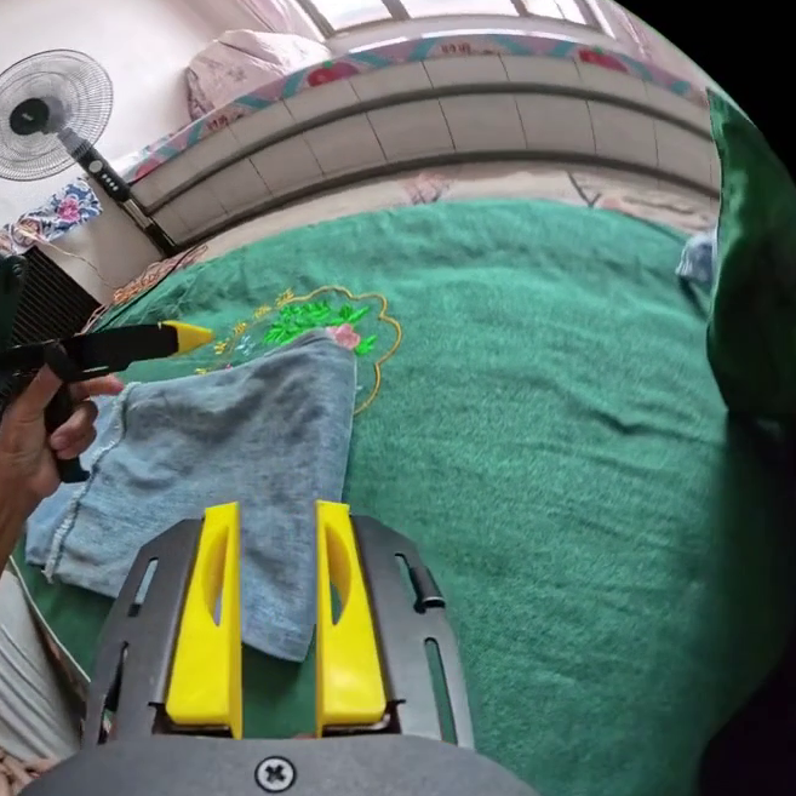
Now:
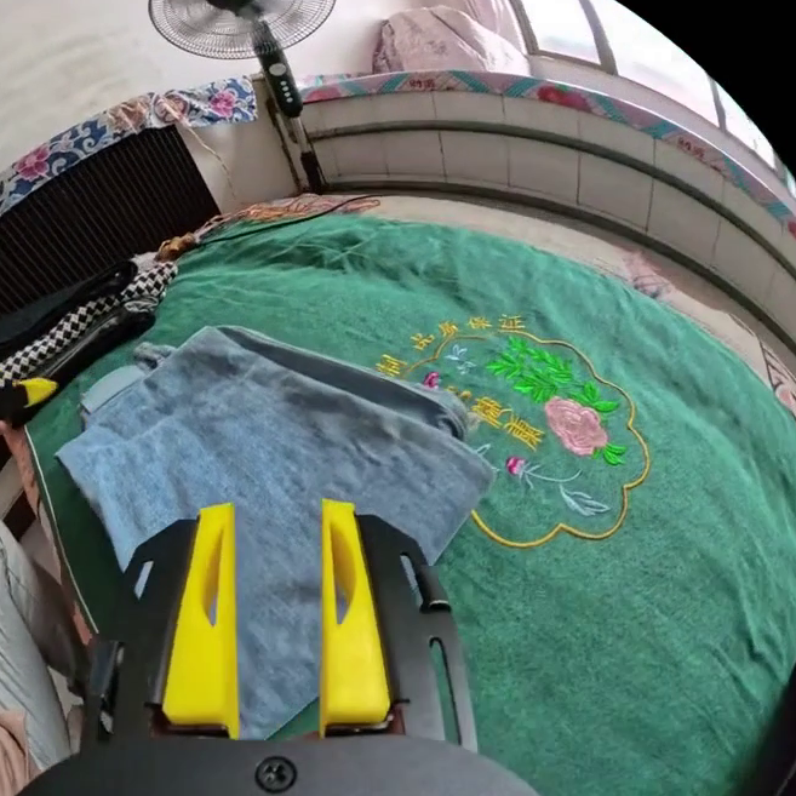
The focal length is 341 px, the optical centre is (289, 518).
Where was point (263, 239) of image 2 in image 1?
[126, 316]
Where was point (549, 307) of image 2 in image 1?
[313, 264]
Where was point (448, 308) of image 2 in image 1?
[241, 309]
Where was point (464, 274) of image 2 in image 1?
[252, 276]
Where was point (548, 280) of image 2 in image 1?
[315, 243]
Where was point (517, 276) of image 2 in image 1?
[290, 255]
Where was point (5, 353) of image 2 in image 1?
out of view
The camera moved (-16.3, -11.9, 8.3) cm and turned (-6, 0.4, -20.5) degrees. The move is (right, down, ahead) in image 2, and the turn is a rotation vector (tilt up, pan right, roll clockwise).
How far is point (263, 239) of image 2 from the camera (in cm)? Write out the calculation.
Same point in image 1: (126, 316)
Lens distortion: too large to triangulate
Depth ≈ 65.7 cm
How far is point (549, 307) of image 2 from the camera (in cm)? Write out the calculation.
Same point in image 1: (313, 264)
Lens distortion: too large to triangulate
Depth ≈ 31.6 cm
